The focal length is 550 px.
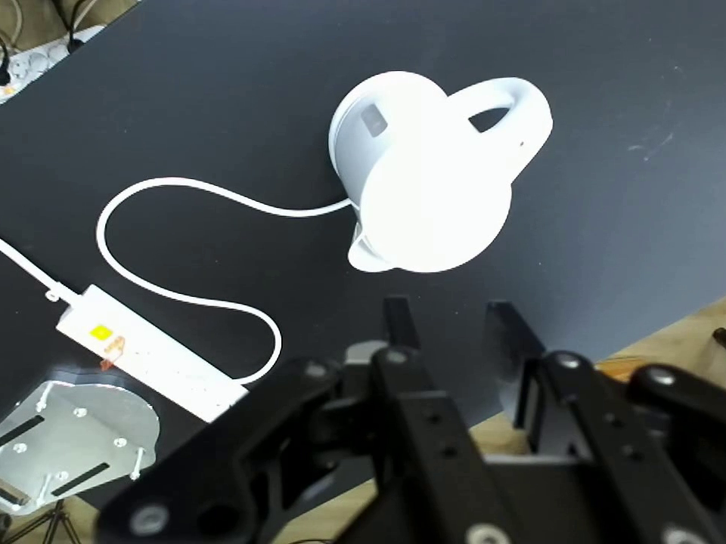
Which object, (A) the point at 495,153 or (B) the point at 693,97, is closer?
(A) the point at 495,153

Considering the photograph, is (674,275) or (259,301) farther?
(674,275)

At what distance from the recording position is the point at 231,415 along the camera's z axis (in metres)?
0.104

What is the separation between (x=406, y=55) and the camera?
55.3 cm

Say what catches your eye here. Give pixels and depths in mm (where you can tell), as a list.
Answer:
- thin white cable (190, 298)
- grey metal plate (69, 434): 704 mm
- table (228, 114): 552 mm
- white kettle (448, 201): 437 mm

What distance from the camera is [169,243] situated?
611mm

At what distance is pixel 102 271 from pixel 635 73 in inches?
24.42

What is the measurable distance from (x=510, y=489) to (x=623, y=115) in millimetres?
633

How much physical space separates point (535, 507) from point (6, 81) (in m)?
1.401

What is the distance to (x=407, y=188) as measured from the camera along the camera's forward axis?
431mm

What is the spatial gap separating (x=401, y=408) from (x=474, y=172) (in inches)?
13.70

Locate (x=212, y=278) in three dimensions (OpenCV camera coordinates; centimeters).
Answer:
(-17.5, 0.8, 64.1)

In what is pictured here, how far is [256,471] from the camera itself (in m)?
0.094

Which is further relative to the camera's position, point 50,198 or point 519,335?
point 50,198

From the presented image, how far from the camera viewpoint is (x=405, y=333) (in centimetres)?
14.6

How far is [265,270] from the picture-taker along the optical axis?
2.126ft

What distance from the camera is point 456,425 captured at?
3.79 inches

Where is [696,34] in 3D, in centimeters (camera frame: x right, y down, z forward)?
(35.0, -25.0, 59.2)
